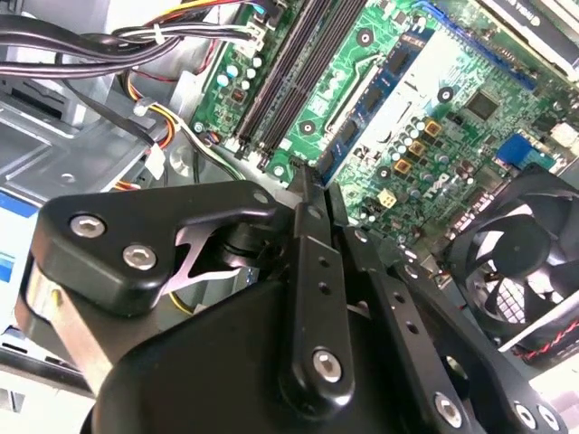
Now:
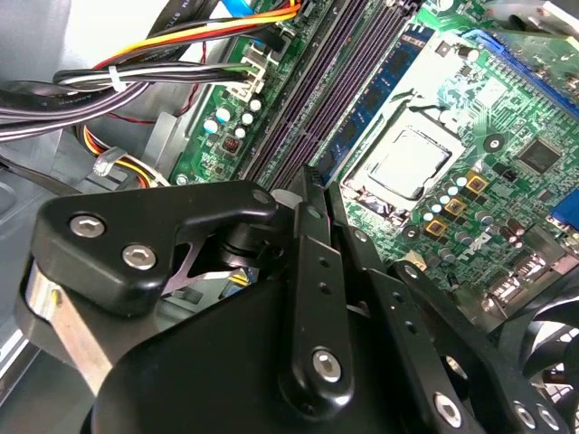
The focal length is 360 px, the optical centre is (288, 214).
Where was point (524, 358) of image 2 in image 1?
[469, 262]
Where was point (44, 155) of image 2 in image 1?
[99, 96]
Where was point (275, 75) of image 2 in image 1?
[272, 40]
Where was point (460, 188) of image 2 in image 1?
[420, 132]
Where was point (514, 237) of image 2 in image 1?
[466, 174]
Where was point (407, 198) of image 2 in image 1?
[378, 141]
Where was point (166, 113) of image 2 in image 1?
[187, 72]
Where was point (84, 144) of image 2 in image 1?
[127, 91]
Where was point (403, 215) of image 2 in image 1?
[376, 156]
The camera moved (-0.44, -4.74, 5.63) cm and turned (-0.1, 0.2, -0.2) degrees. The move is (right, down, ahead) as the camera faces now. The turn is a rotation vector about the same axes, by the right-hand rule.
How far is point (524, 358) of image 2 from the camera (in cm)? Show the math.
In image 1: (469, 262)
Lens distortion: small
Corrected for the turn = (469, 262) rotated by (0.1, -0.2, 0.2) degrees = (467, 262)
Shift in y = 262 - 358 = -96 px
Pixels from centre = 262 - 214 = 48 px
Depth = (focal length * move down - pixels from centre * move ahead) / shift = (360 * (-4.74) - 48 * 5.63) / (-96) = (-1706.4 - 270.24) / (-96) = -1976.64 / (-96) = 20.6 cm
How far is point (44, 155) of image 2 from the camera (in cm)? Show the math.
In image 1: (99, 96)
Lens distortion: small
Corrected for the turn = (99, 96) rotated by (0.1, -0.2, 0.2) degrees = (98, 94)
Shift in y = 94 - 155 = -61 px
Pixels from centre = 94 - 214 = -120 px
Depth = (focal length * move down - pixels from centre * move ahead) / shift = (360 * (-4.74) - (-120) * 5.63) / (-61) = (-1706.4 - (-675.6)) / (-61) = -1030.8 / (-61) = 16.9 cm
